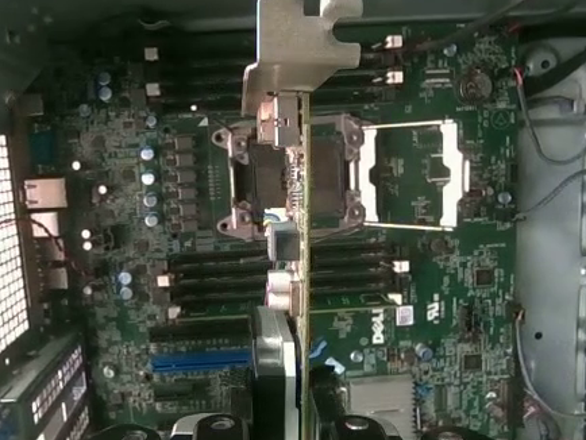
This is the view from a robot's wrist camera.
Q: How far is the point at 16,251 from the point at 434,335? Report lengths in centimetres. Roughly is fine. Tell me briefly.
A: About 27 cm.
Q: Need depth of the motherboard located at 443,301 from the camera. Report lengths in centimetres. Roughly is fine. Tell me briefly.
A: 36 cm or so.
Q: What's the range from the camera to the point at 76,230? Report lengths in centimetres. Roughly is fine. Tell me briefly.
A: Estimated at 32 cm.
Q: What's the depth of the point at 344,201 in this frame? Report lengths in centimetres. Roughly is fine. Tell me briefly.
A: Estimated at 34 cm.
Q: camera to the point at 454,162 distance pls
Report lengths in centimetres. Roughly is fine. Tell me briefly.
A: It's 30 cm away.
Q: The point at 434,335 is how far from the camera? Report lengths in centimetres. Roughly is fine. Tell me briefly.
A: About 36 cm from the camera.
